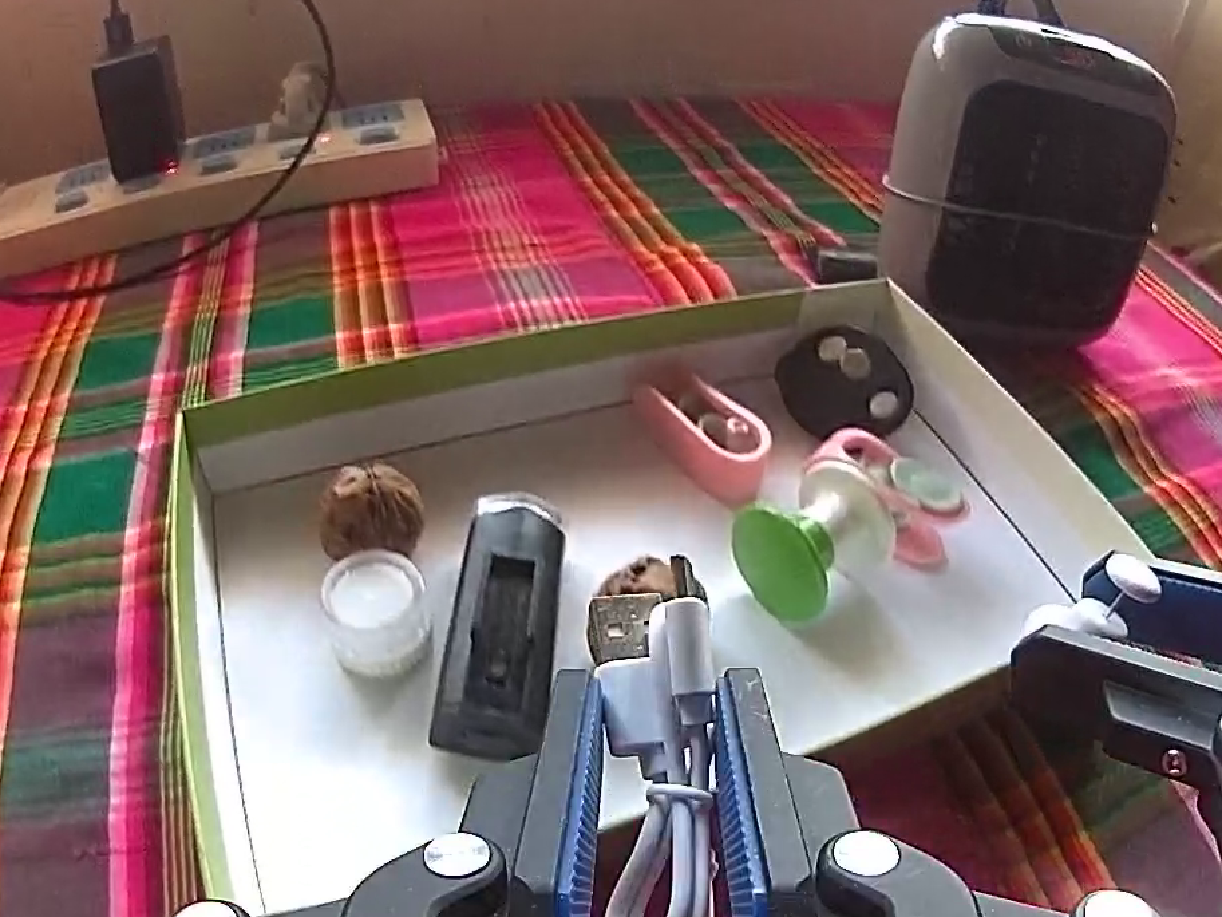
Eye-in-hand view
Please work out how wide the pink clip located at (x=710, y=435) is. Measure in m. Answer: That'd be about 0.027 meters.
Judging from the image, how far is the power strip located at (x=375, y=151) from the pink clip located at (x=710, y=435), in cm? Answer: About 23.9 centimeters, straight-line.
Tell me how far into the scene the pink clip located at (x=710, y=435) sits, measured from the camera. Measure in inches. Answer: I'd say 10.0 inches.
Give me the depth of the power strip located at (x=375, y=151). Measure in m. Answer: Approximately 0.363 meters.
